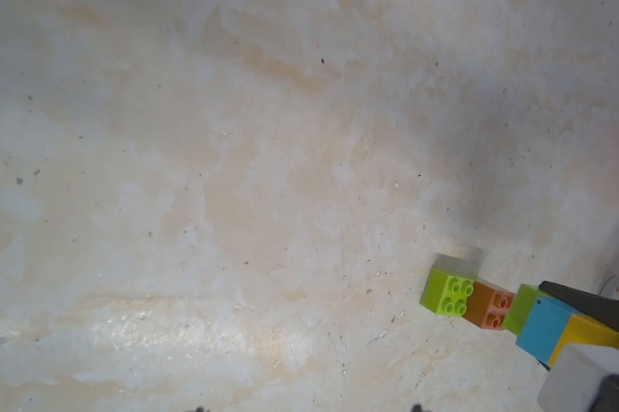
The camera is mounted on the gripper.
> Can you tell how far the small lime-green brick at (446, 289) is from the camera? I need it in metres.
0.277 m
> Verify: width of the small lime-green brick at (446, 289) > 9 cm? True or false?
false
